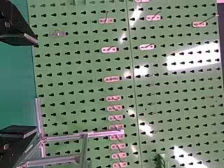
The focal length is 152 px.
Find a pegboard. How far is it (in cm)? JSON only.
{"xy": [161, 82], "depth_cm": 79.4}
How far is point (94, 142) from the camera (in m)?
0.773
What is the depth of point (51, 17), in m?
0.750
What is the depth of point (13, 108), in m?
0.551
